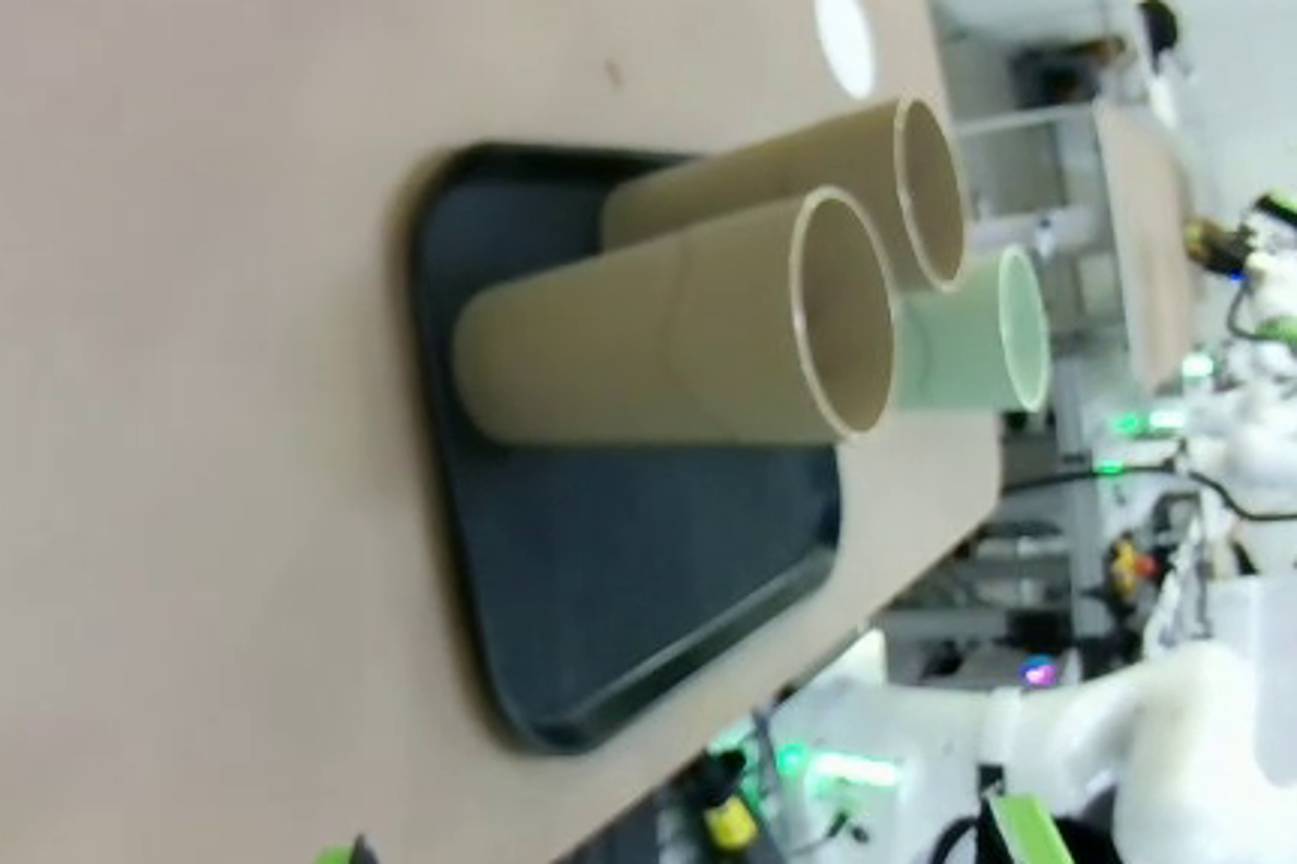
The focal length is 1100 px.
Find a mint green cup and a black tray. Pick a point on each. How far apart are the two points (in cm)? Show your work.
Mint green cup: pixel (976, 347), depth ~ 52.9 cm
Black tray: pixel (615, 567), depth ~ 50.8 cm
Difference across the image ~ 20.9 cm
Depth difference = 52.9 - 50.8 = 2.1 cm
Distance = sqrt(difference across the image**2 + depth difference**2) = sqrt(20.9**2 + 2.1**2) = 21.0 cm
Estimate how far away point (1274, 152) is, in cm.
422.2
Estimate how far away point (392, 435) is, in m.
0.41
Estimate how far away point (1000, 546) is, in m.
2.66
